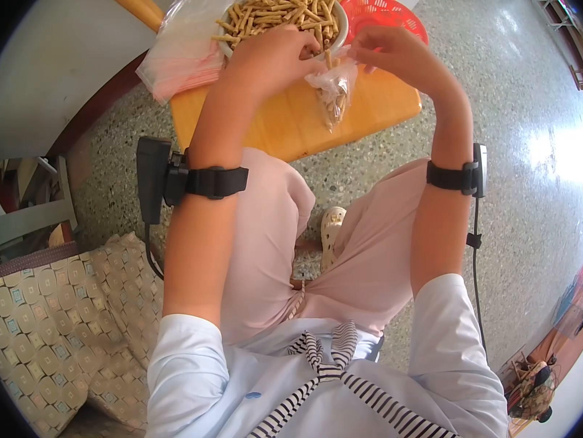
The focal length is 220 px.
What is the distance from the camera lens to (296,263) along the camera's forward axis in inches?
32.49

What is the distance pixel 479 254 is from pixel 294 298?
39.78 inches

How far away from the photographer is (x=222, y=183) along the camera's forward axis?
18.0cm

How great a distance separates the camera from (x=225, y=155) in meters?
0.178

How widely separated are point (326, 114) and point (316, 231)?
0.529 m

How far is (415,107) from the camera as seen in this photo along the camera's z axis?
321 mm

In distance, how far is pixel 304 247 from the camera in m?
0.803

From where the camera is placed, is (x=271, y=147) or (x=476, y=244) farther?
(x=271, y=147)

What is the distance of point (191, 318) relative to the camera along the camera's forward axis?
7.40 inches

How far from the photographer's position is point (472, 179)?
178 mm

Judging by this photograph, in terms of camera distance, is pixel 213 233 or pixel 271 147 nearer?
pixel 213 233

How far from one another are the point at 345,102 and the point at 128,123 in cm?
93.5

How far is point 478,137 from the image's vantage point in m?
0.686

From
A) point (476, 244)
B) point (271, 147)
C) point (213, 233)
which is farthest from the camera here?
point (271, 147)

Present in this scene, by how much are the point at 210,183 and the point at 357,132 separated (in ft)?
0.825

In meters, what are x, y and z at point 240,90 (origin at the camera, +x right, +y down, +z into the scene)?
(-0.044, -0.107, 0.162)

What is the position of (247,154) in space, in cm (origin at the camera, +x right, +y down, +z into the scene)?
(-4.7, -6.8, 22.7)

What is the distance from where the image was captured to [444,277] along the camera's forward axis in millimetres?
213

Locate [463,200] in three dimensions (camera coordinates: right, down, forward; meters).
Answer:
(0.185, -0.020, 0.189)

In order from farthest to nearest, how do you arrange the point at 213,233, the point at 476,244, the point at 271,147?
the point at 271,147 → the point at 476,244 → the point at 213,233

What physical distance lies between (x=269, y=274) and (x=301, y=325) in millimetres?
129

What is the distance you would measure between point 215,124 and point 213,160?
3.1cm
